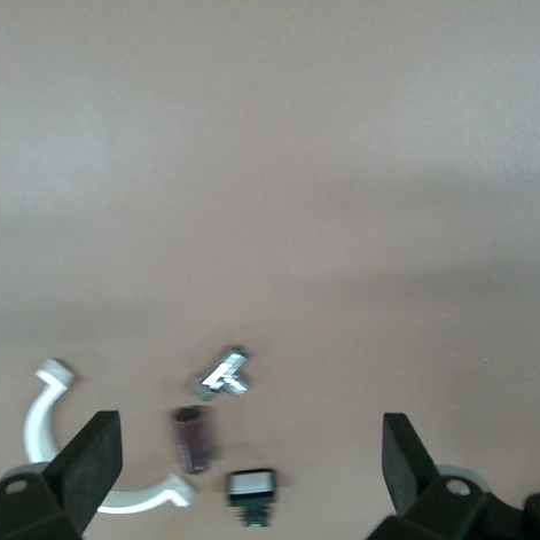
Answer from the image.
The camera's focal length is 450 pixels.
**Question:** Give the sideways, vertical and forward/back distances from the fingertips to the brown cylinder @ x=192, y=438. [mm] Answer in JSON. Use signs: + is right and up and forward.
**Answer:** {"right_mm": -76, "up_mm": -126, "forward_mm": 258}

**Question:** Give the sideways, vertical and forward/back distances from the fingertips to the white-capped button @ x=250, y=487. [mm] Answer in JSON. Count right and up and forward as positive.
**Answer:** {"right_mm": -20, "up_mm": -183, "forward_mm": 268}

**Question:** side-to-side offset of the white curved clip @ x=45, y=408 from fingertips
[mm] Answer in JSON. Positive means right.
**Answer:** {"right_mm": -219}

